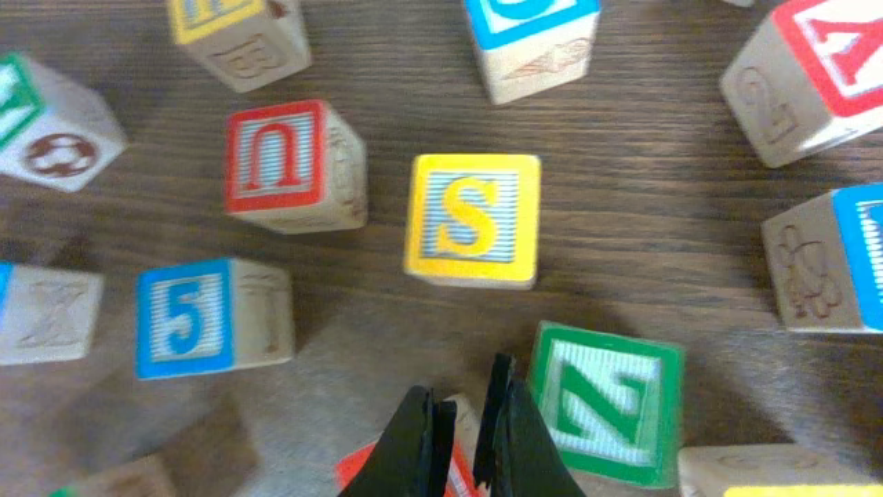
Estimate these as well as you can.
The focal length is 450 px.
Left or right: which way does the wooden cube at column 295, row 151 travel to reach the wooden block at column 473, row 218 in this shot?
Right

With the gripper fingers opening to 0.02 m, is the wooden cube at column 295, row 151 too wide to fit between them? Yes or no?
Yes

